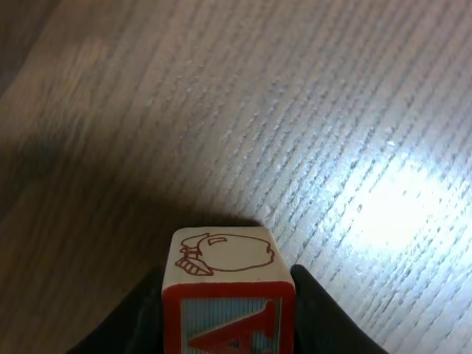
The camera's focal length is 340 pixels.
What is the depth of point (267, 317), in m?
0.075
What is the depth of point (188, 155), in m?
0.103
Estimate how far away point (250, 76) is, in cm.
10.0
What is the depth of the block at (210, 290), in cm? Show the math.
Real span ≈ 2.9 cm
Edges: (162, 290), (294, 290)
Span in pixels = 294 − 162 = 132 px
Distance from the camera = focal length × real span / span in pixels = 340 × 2.9 / 132 = 7.5 cm
